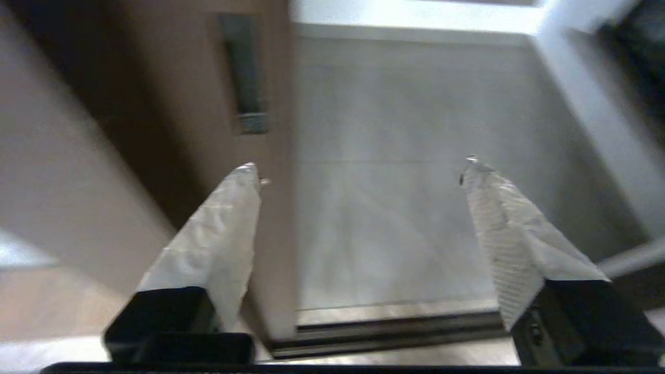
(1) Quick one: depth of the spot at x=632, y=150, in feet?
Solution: 4.5
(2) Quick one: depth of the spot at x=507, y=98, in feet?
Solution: 5.6
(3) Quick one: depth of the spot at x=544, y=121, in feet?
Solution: 5.4
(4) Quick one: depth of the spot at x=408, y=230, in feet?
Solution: 4.3
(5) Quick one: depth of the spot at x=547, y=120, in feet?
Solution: 5.4
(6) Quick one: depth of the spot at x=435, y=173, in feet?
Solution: 4.7
